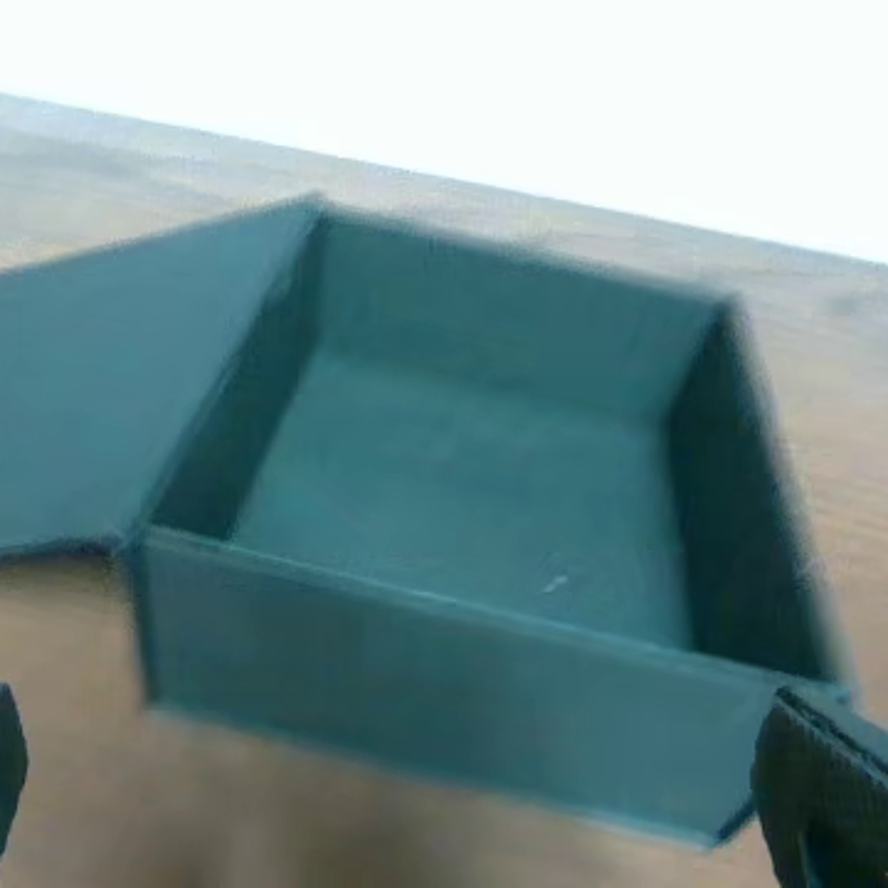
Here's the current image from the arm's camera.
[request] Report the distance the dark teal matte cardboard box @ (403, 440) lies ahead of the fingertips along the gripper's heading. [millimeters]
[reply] It's 250 millimeters.
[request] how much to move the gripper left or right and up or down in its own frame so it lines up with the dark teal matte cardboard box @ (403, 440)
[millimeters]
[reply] Go 9 millimeters to the right and 82 millimeters down.
